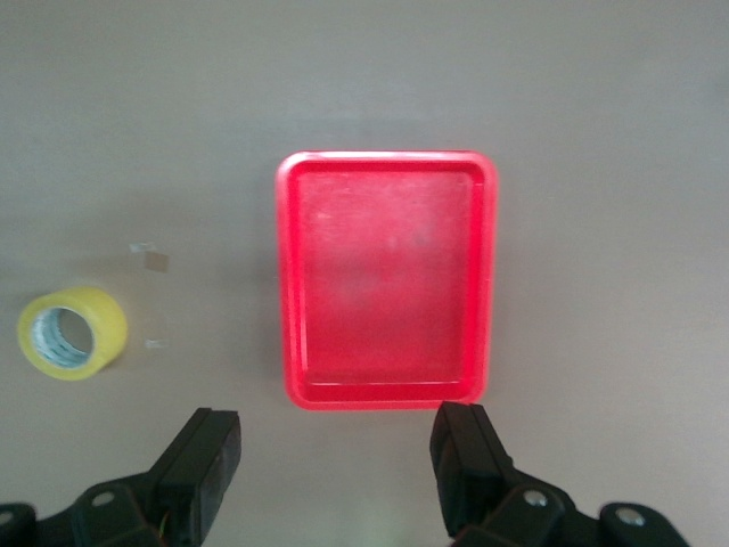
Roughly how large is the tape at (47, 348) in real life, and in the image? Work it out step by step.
Actual size ≈ 10.9 cm
Edge pixels: (53, 293), (93, 372)
Size in pixels = sqrt((93 - 53)^2 + (372 - 293)^2) = 89 px
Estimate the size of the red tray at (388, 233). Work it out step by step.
Actual size ≈ 33.2 cm
Edge pixels: (386, 152), (386, 408)
Size in pixels = 408 - 152 = 256 px
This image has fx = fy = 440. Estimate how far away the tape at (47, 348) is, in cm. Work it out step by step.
Distance = focal length * actual size / size in pixels = 440 * 10.9 / 89 = 53.9 cm
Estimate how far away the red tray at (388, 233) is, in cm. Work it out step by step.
Distance = focal length * actual size / size in pixels = 440 * 33.2 / 256 = 57.1 cm
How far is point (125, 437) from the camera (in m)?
0.625
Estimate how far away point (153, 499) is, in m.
0.144
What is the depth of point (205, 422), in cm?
19.5
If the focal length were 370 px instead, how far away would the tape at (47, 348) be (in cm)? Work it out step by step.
Distance = focal length * actual size / size in pixels = 370 * 10.9 / 89 = 45.3 cm
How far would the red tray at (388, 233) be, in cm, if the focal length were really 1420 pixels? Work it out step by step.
Distance = focal length * actual size / size in pixels = 1420 * 33.2 / 256 = 184.2 cm
